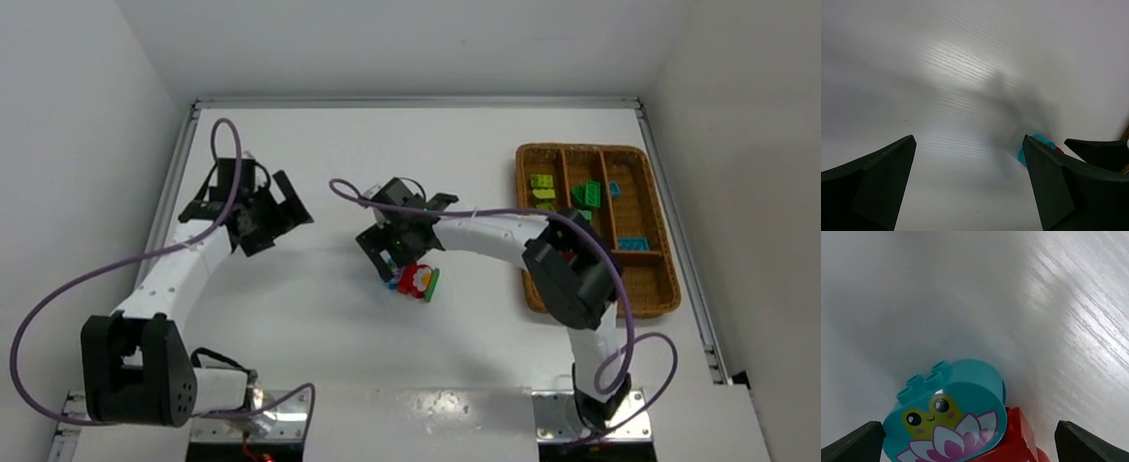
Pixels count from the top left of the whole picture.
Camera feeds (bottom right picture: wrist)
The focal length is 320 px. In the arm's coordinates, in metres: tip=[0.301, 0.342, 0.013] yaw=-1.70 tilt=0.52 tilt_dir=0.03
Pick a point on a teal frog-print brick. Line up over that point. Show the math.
Teal frog-print brick: at (943, 414)
Going straight down, the gripper lands at: (968, 428)
Offset right in the picture ≈ -0.010 m
Offset up in the picture ≈ 0.010 m
Picture right, in the arm's axes = (cos(yaw), sin(yaw)) = (cos(-1.70), sin(-1.70)) = (-0.129, -0.992)
Picture up, in the arm's axes = (-sin(yaw), cos(yaw)) = (0.992, -0.129)
Move = offset right · picture right + offset up · picture up = -0.010 · (-0.129, -0.992) + 0.010 · (0.992, -0.129) = (0.011, 0.009) m
Target = tip + move = (0.301, 0.342) + (0.011, 0.009) = (0.312, 0.351) m
Length of the move = √(0.011² + 0.009²) = 0.014 m
Already lined up (within 0.02 m)? 0.014 < 0.02, so yes
